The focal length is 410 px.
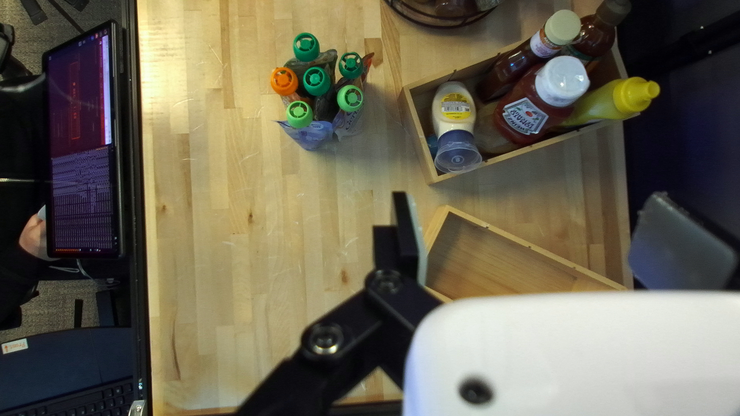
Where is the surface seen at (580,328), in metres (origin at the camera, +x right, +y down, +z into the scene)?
(0.039, 0.023, 0.073)

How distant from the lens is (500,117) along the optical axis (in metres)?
0.57

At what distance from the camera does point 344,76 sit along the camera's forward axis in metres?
0.50

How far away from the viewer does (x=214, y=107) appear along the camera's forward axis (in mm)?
634

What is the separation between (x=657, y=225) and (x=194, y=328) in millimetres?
634

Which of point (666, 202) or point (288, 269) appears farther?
point (288, 269)

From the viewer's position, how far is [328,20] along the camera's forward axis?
0.64 metres

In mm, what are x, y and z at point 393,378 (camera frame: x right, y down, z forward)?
(8, 46, 105)

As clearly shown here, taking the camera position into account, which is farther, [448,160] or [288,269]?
[288,269]

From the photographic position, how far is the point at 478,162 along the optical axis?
0.55m

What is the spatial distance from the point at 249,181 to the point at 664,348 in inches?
24.07

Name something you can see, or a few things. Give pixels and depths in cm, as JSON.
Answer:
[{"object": "screen", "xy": [83, 146], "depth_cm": 64.7}]

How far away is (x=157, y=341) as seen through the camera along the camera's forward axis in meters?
0.62

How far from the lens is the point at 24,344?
0.81 metres

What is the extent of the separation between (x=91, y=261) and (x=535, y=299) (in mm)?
898

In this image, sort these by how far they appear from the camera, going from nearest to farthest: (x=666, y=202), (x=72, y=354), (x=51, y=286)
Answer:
(x=666, y=202)
(x=72, y=354)
(x=51, y=286)

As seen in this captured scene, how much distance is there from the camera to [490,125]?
59.6cm

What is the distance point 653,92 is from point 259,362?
637 millimetres
